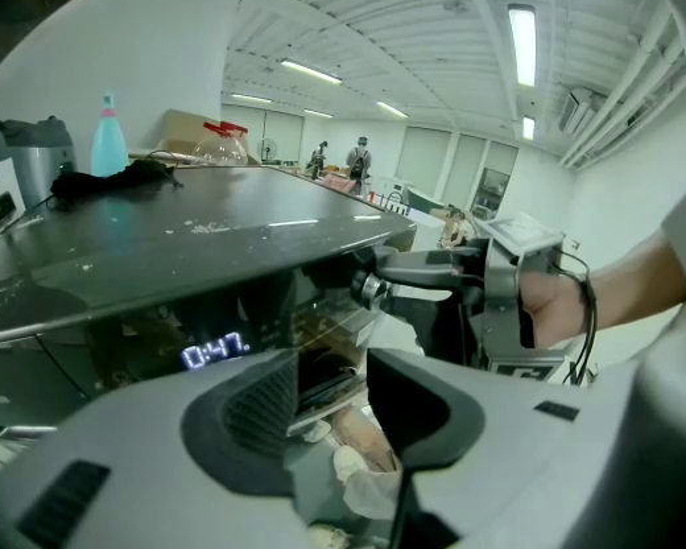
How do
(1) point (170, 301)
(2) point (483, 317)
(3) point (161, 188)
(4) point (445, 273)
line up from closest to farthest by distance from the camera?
(1) point (170, 301) < (2) point (483, 317) < (4) point (445, 273) < (3) point (161, 188)

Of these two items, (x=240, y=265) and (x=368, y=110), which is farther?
(x=368, y=110)

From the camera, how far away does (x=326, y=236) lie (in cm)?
17.8

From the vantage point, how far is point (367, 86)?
3093 mm

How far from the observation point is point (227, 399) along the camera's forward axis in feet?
0.218

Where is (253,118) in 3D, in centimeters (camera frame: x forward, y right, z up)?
(457.6, -267.1, 469.5)

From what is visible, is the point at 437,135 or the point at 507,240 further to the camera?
the point at 437,135

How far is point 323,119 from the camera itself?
5114mm

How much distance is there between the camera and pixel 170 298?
0.084m

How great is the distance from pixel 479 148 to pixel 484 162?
16.17 inches

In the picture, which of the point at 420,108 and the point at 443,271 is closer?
the point at 443,271

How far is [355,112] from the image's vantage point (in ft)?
15.404

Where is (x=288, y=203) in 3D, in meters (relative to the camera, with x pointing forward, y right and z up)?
(0.249, -0.073, 0.094)

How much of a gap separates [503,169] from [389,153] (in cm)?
306.5

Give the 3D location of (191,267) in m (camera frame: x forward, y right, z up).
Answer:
(0.103, -0.092, 0.003)

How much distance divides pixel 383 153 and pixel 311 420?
242.81 inches

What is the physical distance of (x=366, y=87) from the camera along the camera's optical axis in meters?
3.168

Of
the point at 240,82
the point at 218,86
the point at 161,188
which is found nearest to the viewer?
the point at 161,188

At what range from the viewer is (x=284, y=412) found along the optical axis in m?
0.105

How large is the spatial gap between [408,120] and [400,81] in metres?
2.209

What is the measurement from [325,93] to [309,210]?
5.613m

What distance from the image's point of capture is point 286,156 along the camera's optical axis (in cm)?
555.5

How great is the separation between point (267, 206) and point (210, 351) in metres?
0.175
